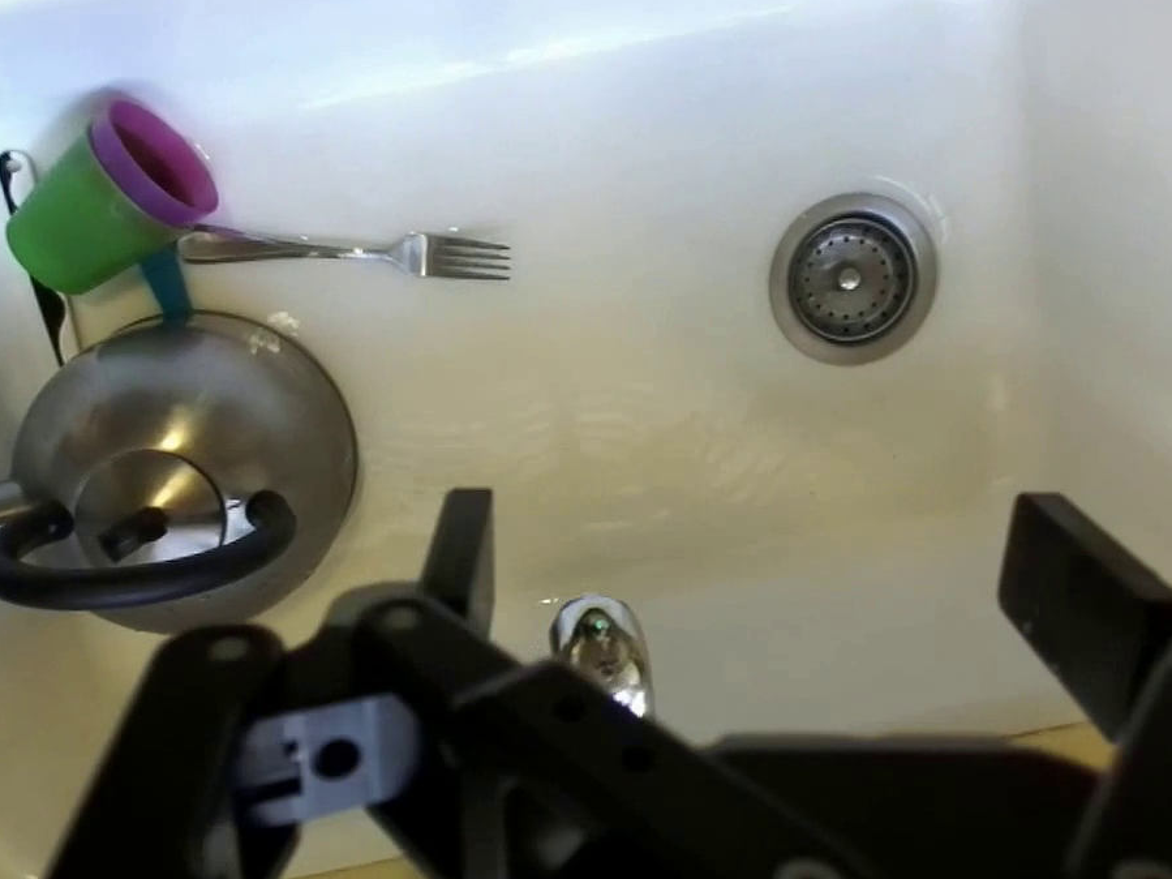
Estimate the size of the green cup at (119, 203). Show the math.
Physical size ≈ 11.8 cm
Edge pixels: (49, 287), (178, 134)
Apparent size = sqrt((178 - 49)^2 + (287 - 134)^2) = 200 px
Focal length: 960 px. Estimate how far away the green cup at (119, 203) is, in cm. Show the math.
Depth = focal length * physical size / apparent size = 960 * 11.8 / 200 = 56.6 cm
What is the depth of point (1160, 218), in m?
0.508
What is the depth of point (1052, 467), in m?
0.637
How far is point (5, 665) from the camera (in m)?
0.569
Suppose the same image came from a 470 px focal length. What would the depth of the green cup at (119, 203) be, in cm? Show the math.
Depth = focal length * physical size / apparent size = 470 * 11.8 / 200 = 27.7 cm
